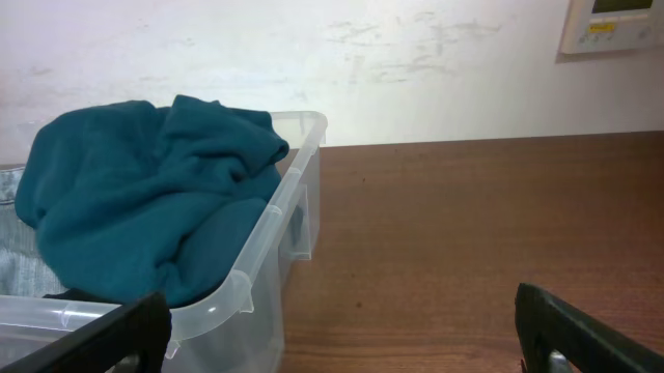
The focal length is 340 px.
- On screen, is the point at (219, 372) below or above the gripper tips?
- below
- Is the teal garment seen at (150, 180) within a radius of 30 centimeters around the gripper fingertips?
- yes
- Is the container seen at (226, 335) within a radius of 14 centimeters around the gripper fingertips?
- yes
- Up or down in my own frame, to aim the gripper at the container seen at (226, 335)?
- down
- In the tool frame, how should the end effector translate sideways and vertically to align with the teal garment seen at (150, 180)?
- left: 12.2 centimeters, down: 2.1 centimeters
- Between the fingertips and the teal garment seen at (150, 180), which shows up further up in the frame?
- the teal garment seen at (150, 180)
